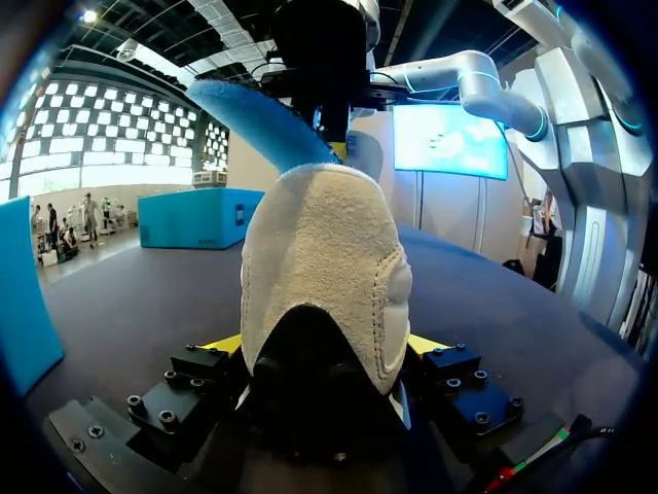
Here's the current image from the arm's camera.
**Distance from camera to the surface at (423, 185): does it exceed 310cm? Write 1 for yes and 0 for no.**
0

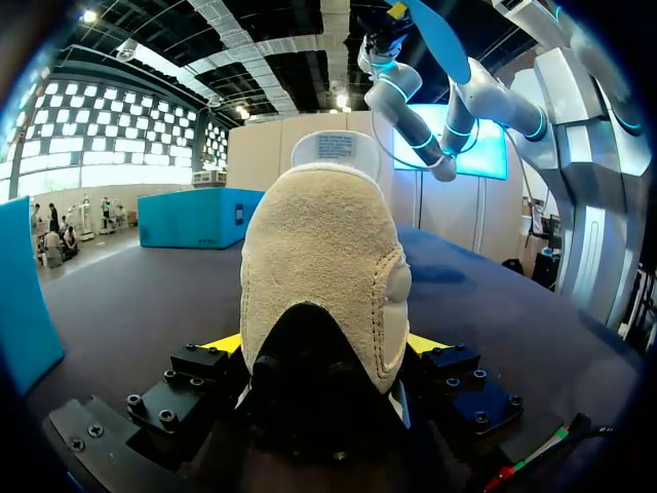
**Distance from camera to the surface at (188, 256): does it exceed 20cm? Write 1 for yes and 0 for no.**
1

